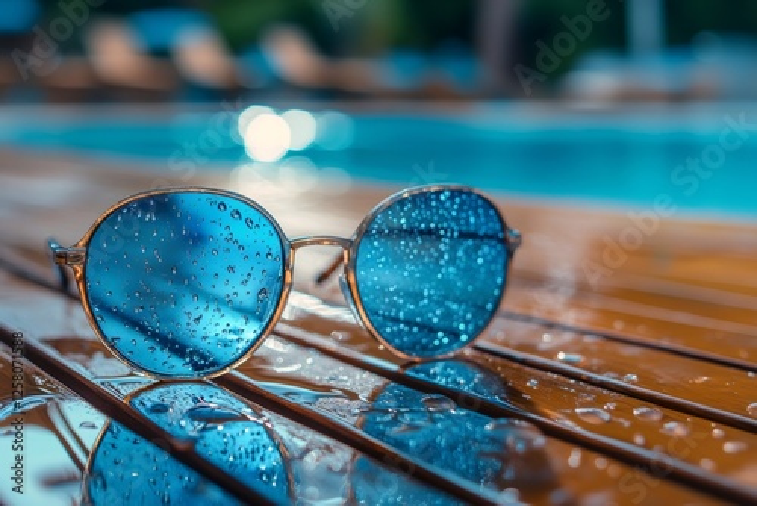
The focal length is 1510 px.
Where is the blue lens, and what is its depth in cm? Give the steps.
Position in the image: (183, 281)
Opposite edges: (90, 305), (285, 255)
Size in pixels = √((285 - 90)² + (305 - 255)²) = 201 px
Real size ≈ 5.7 cm
Distance = focal length · real size / size in pixels = 1510 · 5.7 / 201 = 42.8 cm
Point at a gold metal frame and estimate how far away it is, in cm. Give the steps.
Position in the image: (289, 253)
Opposite edges: (62, 276), (512, 253)
Size in pixels = √((512 - 62)² + (276 - 253)²) = 451 px
Real size ≈ 13.5 cm
Distance = focal length · real size / size in pixels = 1510 · 13.5 / 451 = 45.2 cm
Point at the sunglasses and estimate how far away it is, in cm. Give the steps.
Position in the image: (246, 267)
Opposite edges: (64, 276), (509, 262)
Size in pixels = √((509 - 64)² + (276 - 262)²) = 445 px
Real size ≈ 12.7 cm
Distance = focal length · real size / size in pixels = 1510 · 12.7 / 445 = 43.1 cm
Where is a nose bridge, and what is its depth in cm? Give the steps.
Position in the image: (321, 241)
Opposite edges: (289, 241), (352, 243)
Size in pixels = √((352 - 289)² + (243 - 241)²) = 63 px
Real size ≈ 1.8 cm
Distance = focal length · real size / size in pixels = 1510 · 1.8 / 63 = 43.1 cm
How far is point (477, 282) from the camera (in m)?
0.468
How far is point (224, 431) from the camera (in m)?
0.381
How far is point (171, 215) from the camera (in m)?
0.423
